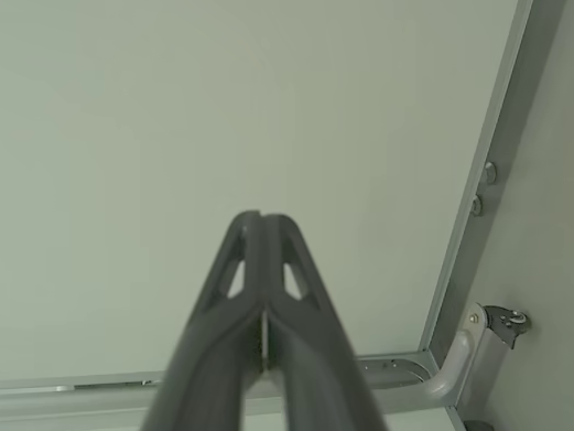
What's the camera depth reading for pixel [14, 236] (cm)? Digits only.
75.7
what depth is pixel [493, 95] at
Answer in cm. Digits only.
75.8
I need to know which of pixel [78, 281] and pixel [154, 141] is farther from the camera.
pixel [78, 281]
What's the camera-distance offset of pixel [390, 239] beyond pixel [71, 226] (cm)? Digits only.
11.7
